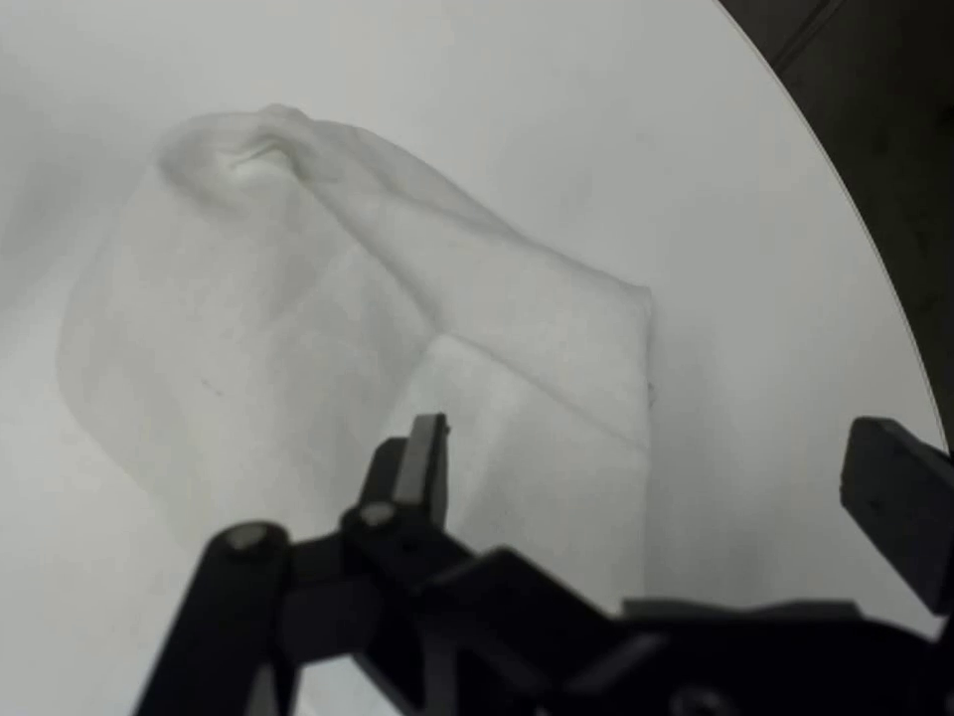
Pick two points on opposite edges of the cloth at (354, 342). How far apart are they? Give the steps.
True span ≈ 20.0 cm
Edges: (72, 299), (647, 388)
Span in the image = √((647 − 72)² + (388 − 299)²) = 582 px
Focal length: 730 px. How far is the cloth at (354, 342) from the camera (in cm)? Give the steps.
Depth = focal length × true span / span in the image = 730 × 20.0 / 582 = 25.1 cm
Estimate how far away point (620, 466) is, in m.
0.263
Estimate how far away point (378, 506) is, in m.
0.118
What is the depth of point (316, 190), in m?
0.248
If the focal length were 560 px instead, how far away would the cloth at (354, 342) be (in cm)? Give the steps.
Depth = focal length × true span / span in the image = 560 × 20.0 / 582 = 19.2 cm
